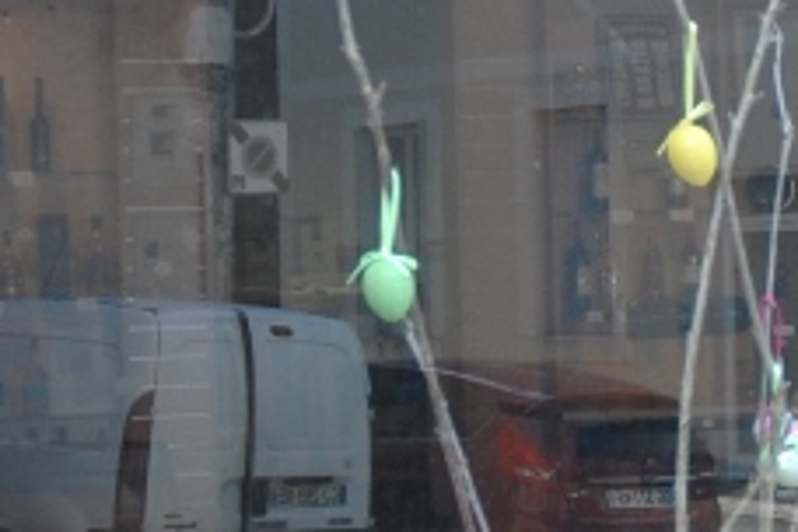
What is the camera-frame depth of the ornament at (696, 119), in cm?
174.0
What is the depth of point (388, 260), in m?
1.63
